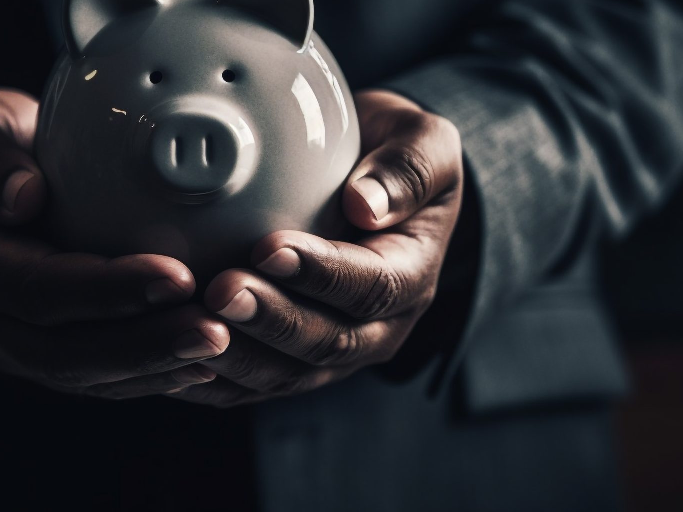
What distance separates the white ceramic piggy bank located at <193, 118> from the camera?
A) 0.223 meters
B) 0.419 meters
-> B
